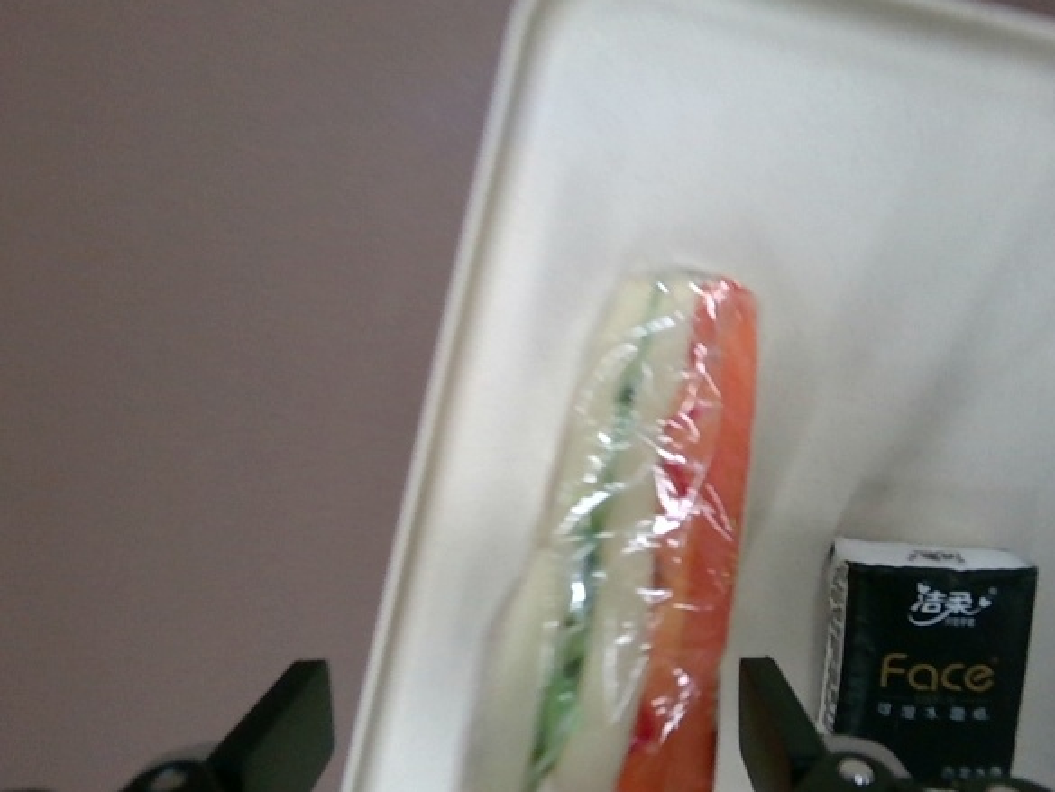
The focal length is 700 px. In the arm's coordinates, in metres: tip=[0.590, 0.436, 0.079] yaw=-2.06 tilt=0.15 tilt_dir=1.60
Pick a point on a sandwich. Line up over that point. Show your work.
Sandwich: pixel (630, 572)
Spot straight below the gripper: (567, 593)
Offset right in the picture ≈ 0.018 m
Offset up in the picture ≈ 0.007 m
Picture right, in the arm's axes = (cos(yaw), sin(yaw)) = (cos(-2.06), sin(-2.06)) = (-0.470, -0.883)
Picture up, in the arm's axes = (-sin(yaw), cos(yaw)) = (0.883, -0.470)
Move = offset right × picture right + offset up × picture up = 0.018 × (-0.470, -0.883) + 0.007 × (0.883, -0.470) = (-0.002, -0.019) m
Target = tip + move = (0.590, 0.436) + (-0.002, -0.019) = (0.588, 0.417) m
Length of the move = √((-0.002)² + (-0.019)²) = 0.019 m
Lined up before moving (within 0.02 m)? 0.019 < 0.02, so yes
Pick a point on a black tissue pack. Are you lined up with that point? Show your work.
Black tissue pack: pixel (929, 663)
Spot straight below the gripper: (567, 593)
Offset right in the picture ≈ 0.101 m
Offset up in the picture ≈ -0.024 m
Picture right, in the arm's axes = (cos(yaw), sin(yaw)) = (cos(-2.06), sin(-2.06)) = (-0.470, -0.883)
Picture up, in the arm's axes = (-sin(yaw), cos(yaw)) = (0.883, -0.470)
Move = offset right × picture right + offset up × picture up = 0.101 × (-0.470, -0.883) + (-0.024) × (0.883, -0.470) = (-0.069, -0.078) m
Target = tip + move = (0.590, 0.436) + (-0.069, -0.078) = (0.521, 0.358) m
Length of the move = √((-0.069)² + (-0.078)²) = 0.104 m
Lined up (within 0.02 m)? 0.104 ≥ 0.02, so no
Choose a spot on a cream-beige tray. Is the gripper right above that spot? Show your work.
Cream-beige tray: pixel (938, 226)
Spot straight below the gripper: (567, 593)
Offset right in the picture ≈ 0.104 m
Offset up in the picture ≈ 0.098 m
Picture right, in the arm's axes = (cos(yaw), sin(yaw)) = (cos(-2.06), sin(-2.06)) = (-0.470, -0.883)
Picture up, in the arm's axes = (-sin(yaw), cos(yaw)) = (0.883, -0.470)
Move = offset right × picture right + offset up × picture up = 0.104 × (-0.470, -0.883) + 0.098 × (0.883, -0.470) = (0.038, -0.138) m
Target = tip + move = (0.590, 0.436) + (0.038, -0.138) = (0.628, 0.298) m
Length of the move = √(0.038² + (-0.138)²) = 0.143 m
Lined up (within 0.02 m)? 0.143 ≥ 0.02, so no
